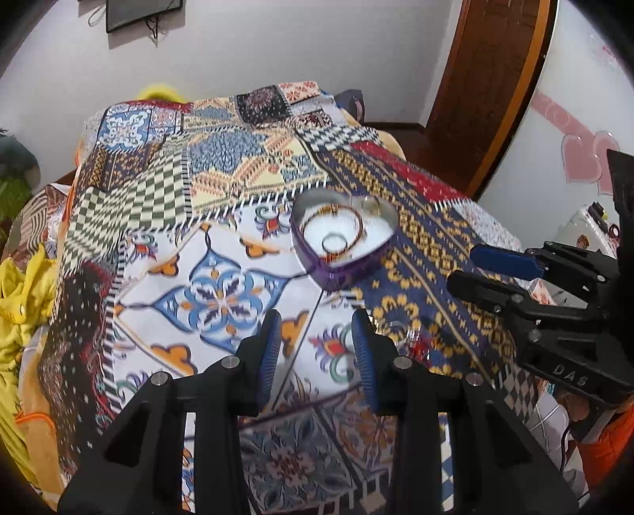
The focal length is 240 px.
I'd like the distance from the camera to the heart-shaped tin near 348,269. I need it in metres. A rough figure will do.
I'd estimate 0.19 metres.

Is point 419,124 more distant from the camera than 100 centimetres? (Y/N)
Y

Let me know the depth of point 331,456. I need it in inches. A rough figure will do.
About 4 inches from the camera.

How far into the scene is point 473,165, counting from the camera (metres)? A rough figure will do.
It's about 1.51 metres away.

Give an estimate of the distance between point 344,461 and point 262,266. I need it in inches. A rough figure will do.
They're about 7 inches apart.

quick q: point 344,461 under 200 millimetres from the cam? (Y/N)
Y

